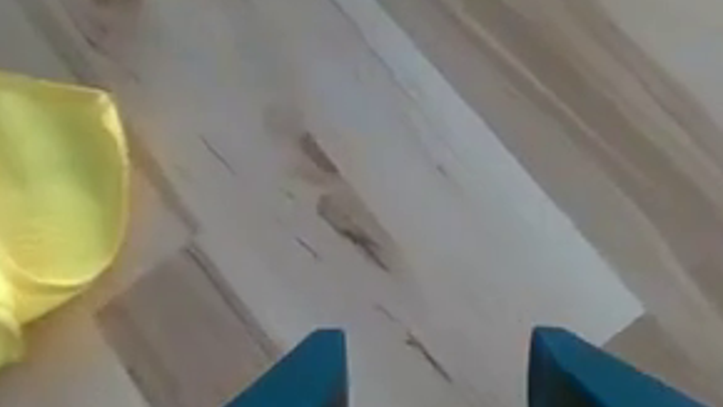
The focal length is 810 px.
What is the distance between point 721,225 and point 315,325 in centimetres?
12.2

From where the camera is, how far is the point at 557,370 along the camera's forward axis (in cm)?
9.1

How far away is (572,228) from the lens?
23.8 centimetres

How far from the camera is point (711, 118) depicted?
0.791ft

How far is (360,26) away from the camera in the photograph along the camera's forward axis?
0.265 m

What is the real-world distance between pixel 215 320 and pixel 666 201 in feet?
0.456

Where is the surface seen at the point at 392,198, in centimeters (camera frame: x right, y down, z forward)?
(1.0, -0.1, 24.8)

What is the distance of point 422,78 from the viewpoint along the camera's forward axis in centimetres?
25.7

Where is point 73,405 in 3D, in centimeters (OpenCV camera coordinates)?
(-8.7, 6.1, 24.3)

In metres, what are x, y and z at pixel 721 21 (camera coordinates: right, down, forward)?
(0.112, -0.056, 0.249)

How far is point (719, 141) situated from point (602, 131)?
3.4 centimetres

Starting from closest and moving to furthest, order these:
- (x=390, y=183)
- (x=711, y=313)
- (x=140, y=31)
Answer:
1. (x=711, y=313)
2. (x=390, y=183)
3. (x=140, y=31)

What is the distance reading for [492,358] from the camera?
231mm

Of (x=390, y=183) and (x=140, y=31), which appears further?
(x=140, y=31)

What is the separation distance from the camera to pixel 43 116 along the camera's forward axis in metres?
0.266

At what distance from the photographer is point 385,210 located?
24.7 centimetres

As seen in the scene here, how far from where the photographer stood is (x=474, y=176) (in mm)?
246

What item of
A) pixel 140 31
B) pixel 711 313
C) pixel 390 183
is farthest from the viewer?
pixel 140 31

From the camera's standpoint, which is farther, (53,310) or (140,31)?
(140,31)

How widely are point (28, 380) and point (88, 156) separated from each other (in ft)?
0.236

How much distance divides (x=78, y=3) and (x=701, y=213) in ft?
0.707

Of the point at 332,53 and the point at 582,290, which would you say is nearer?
the point at 582,290
